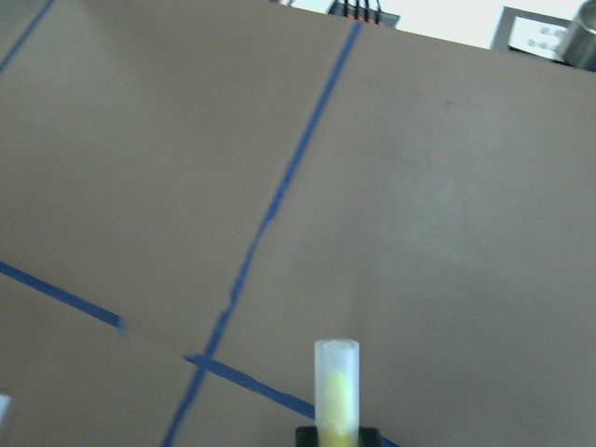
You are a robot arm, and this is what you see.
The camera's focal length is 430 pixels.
The spot at 170,40 is how far from the camera (m)? A rough figure will do.
Answer:
0.52
Which is further off, the spot at 459,155 or the spot at 166,414?
Answer:
spot at 459,155
Check if the spot at 209,404 is closer to camera than the spot at 448,106. Yes or no?
Answer:
yes
i need the depth for the spot at 21,247
Measure in m. A rough figure will do.
Answer:
0.44
